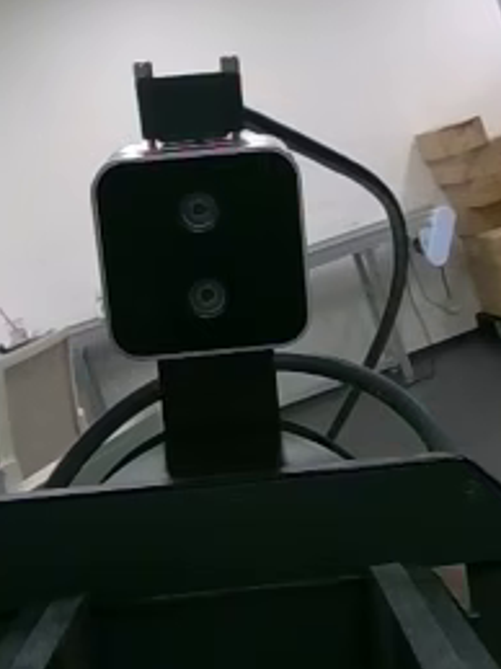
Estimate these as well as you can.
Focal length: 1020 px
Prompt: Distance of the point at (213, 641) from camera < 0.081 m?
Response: Nope

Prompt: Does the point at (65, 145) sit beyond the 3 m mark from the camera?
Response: Yep

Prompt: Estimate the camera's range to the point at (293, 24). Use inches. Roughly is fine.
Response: 211 in

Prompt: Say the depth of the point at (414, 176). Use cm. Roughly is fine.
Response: 536 cm

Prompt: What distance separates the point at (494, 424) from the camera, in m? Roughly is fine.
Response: 4.10 m

